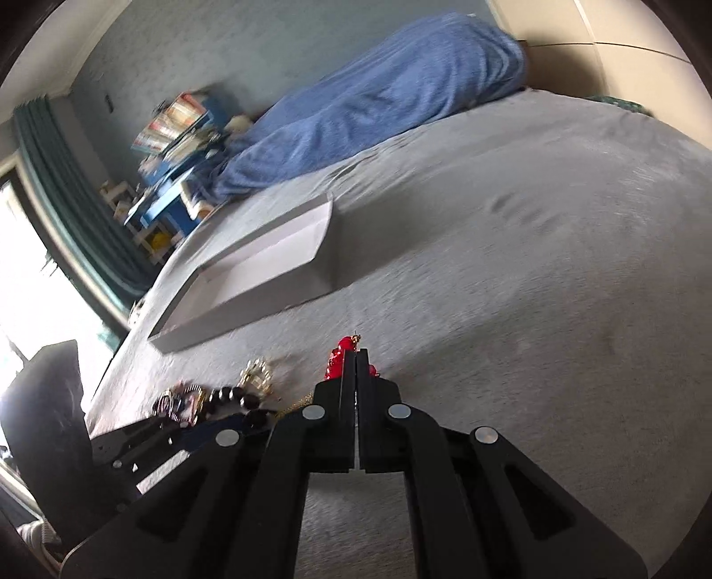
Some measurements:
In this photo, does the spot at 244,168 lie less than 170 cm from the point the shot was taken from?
Yes
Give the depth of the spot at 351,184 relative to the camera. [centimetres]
47.2 cm
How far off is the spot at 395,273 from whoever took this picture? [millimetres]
227 mm
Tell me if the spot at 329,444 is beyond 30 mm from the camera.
Yes
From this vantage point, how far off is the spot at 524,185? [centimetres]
23.3 cm
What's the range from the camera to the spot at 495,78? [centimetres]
53.1 cm
